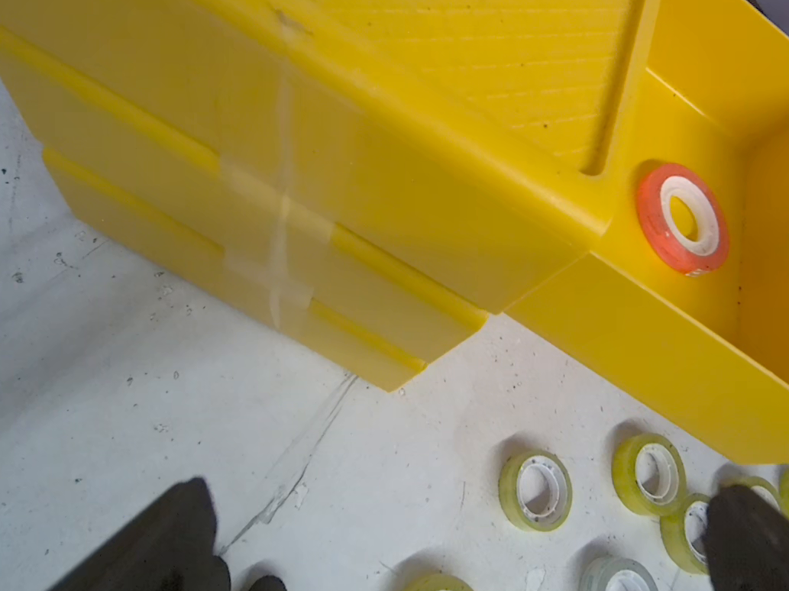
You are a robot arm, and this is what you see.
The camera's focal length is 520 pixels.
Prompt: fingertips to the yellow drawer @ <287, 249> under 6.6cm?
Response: no

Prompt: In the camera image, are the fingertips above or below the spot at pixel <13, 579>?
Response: above

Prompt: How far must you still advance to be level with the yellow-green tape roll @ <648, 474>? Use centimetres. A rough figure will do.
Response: approximately 18cm

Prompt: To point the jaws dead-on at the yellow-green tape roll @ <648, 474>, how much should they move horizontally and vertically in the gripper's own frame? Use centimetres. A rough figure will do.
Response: 13cm to the right, 22cm down

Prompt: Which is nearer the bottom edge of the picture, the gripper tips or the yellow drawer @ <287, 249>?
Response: the gripper tips

